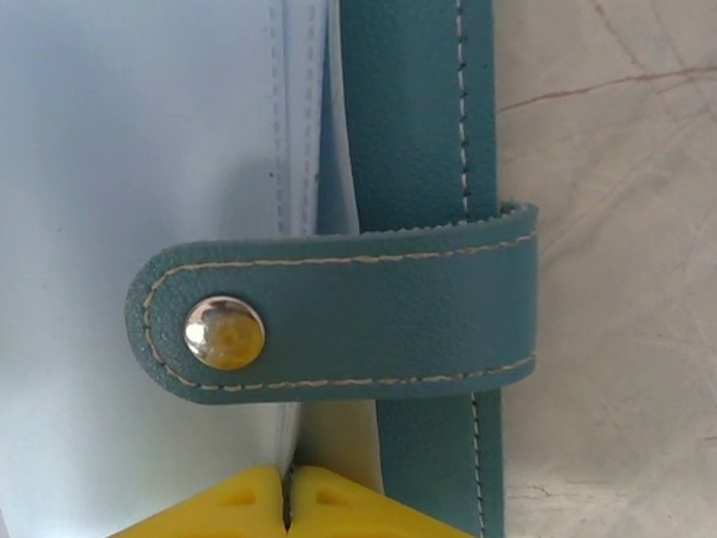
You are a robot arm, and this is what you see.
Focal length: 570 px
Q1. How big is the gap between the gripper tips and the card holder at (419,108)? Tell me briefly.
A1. The straight-line distance between the gripper tips and the card holder at (419,108) is 6.3 cm.

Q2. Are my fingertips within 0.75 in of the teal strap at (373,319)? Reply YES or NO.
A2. NO.

